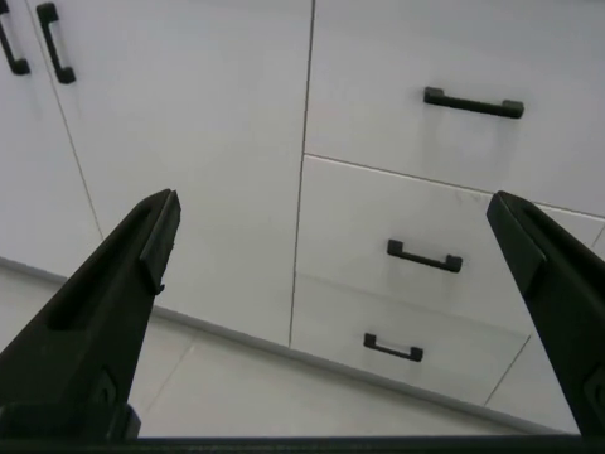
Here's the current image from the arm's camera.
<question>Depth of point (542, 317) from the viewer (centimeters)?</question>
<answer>10.3 centimeters</answer>
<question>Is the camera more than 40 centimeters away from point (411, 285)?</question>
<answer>Yes</answer>
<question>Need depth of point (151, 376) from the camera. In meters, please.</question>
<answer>0.795 meters</answer>
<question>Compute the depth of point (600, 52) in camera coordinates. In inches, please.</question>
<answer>15.2 inches</answer>
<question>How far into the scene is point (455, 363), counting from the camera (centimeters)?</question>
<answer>66.5 centimeters</answer>
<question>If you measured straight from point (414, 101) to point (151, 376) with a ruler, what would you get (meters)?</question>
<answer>0.682 meters</answer>
